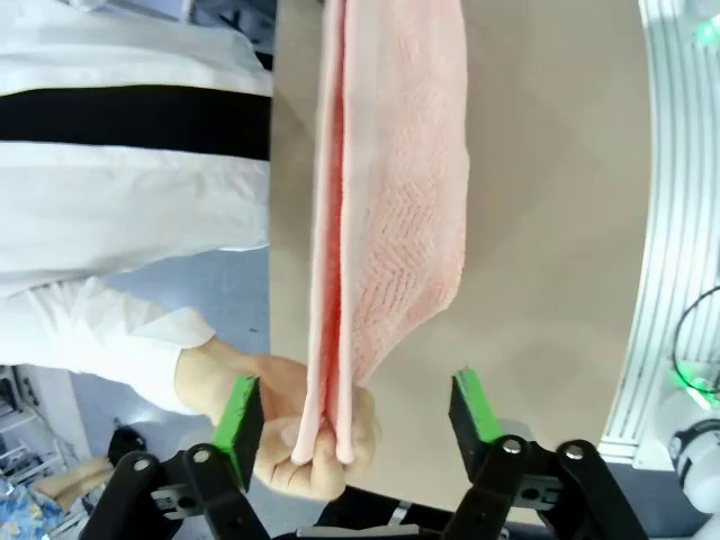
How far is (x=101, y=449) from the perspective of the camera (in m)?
2.71

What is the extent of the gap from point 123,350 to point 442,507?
605mm

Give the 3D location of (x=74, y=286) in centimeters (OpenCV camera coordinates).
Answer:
(-35.6, 1.2, 42.7)

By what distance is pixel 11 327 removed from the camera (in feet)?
1.16

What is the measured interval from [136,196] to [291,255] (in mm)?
286

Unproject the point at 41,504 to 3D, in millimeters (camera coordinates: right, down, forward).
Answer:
(-1900, 1364, 1612)

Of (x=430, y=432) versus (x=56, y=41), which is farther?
(x=430, y=432)

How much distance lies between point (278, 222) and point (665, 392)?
78.4cm

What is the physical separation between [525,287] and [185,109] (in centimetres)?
54.0

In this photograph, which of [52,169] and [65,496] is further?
[65,496]

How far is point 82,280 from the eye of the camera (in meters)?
0.44

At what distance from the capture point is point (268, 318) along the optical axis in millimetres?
1816

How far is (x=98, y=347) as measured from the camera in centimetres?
38.7

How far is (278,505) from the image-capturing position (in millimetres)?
2033

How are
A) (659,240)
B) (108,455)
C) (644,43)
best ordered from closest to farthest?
(644,43), (659,240), (108,455)

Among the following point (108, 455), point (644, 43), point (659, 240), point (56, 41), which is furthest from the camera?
point (108, 455)

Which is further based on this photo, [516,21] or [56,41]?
[516,21]

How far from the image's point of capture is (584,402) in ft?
1.77

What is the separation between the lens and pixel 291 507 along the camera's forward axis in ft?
6.54

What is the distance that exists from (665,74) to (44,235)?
959mm

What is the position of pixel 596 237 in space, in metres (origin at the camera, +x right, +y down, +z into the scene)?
(0.329, -0.053, 0.497)

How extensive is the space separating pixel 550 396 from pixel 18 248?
2.422ft

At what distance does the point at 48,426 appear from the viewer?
3.11m
